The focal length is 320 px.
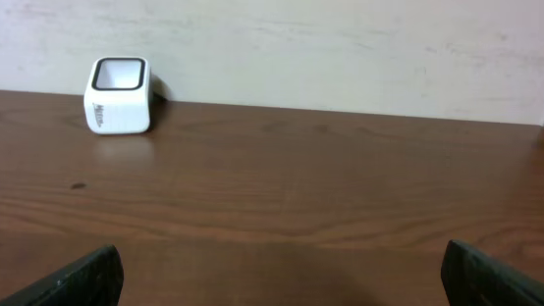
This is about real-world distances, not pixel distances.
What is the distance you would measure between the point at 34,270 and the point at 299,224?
9.73 inches

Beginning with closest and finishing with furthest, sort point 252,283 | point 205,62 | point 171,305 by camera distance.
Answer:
point 171,305 → point 252,283 → point 205,62

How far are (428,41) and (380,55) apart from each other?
83 millimetres

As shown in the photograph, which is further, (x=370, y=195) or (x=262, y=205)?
(x=370, y=195)

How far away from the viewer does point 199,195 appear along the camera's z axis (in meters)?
0.374

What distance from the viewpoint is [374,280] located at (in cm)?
28.8

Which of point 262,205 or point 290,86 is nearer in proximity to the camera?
point 262,205

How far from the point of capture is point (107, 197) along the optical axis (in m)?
0.361

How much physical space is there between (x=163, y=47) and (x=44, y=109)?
0.744 ft

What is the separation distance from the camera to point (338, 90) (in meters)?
0.585

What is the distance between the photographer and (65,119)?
20.33 inches

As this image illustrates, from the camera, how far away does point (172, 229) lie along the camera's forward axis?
326mm

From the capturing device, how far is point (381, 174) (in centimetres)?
43.8

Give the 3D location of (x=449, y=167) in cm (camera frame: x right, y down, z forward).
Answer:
(26.3, 2.1, 46.5)

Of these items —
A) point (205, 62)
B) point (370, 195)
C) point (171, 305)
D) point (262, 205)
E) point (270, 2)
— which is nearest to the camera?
point (171, 305)

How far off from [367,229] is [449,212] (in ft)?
0.373

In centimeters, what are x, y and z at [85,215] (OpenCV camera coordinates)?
(-19.6, 6.6, 33.7)

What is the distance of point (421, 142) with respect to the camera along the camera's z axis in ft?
1.731

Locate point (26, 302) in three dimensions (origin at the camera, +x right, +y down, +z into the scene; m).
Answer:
(-0.050, 0.030, 0.064)

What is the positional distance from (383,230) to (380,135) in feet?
0.771

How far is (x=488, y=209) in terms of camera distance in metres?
0.387

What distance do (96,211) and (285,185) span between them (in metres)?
0.214

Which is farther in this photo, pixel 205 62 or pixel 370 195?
pixel 205 62
